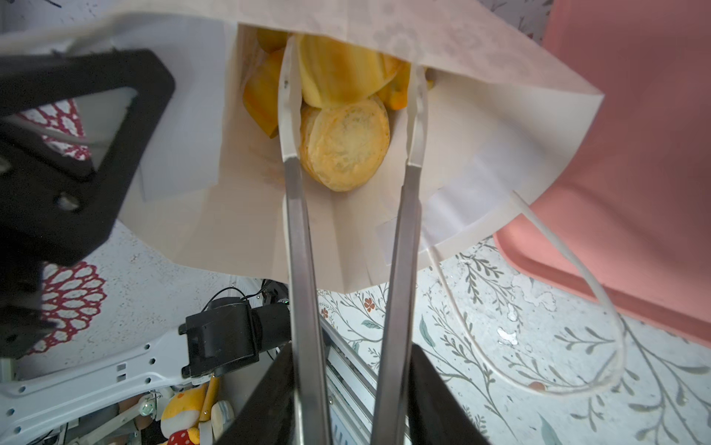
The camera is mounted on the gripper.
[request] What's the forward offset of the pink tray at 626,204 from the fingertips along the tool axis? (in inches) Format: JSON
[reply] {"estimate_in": 2.9}
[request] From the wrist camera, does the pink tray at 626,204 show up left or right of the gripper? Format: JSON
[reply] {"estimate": "right"}
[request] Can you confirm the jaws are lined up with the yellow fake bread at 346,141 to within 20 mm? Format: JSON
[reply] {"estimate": false}
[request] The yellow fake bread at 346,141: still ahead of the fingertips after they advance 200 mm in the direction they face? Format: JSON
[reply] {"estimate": false}
